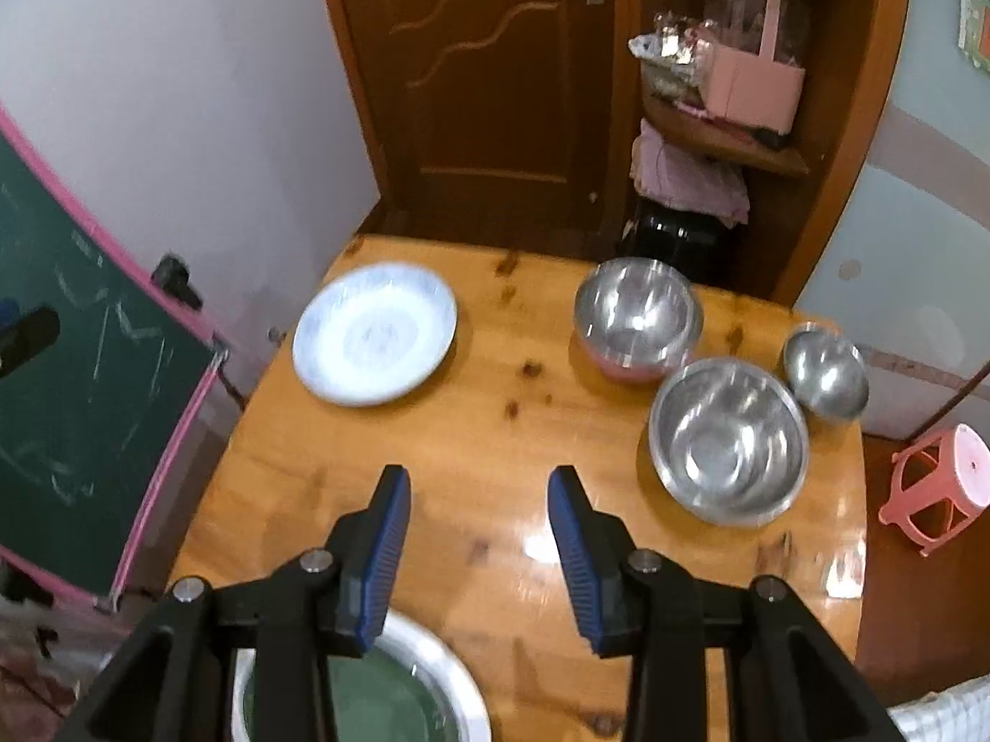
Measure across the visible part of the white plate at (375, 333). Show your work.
Real size ~ 17.9 cm
Edges: (297, 373), (452, 295)
Size in the image = sqrt((452 - 297)**2 + (373 - 295)**2) = 174 px
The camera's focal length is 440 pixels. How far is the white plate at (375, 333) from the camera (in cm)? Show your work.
Depth = focal length * real size / size in the image = 440 * 17.9 / 174 = 45.3 cm
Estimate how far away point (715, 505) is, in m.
0.317
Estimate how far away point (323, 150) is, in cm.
121.8
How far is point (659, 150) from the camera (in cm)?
92.4
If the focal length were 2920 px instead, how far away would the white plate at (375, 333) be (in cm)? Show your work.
Depth = focal length * real size / size in the image = 2920 * 17.9 / 174 = 300.4 cm
